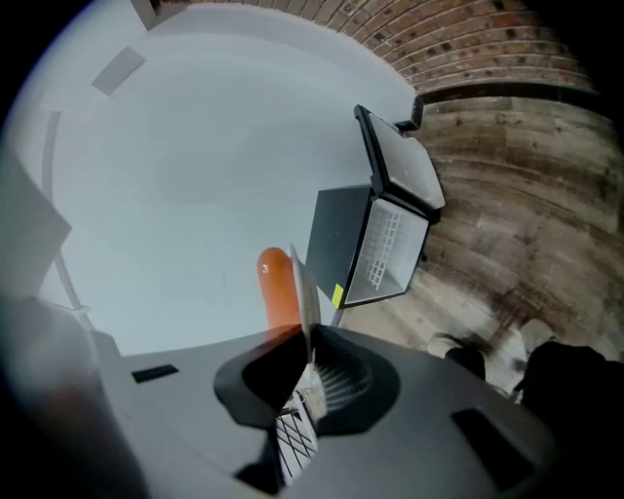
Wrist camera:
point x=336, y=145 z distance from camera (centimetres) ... 63.1
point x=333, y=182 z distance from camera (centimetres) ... 70.5
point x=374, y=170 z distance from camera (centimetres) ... 37.5
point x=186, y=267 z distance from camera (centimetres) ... 58.4
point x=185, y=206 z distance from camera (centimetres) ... 49.5
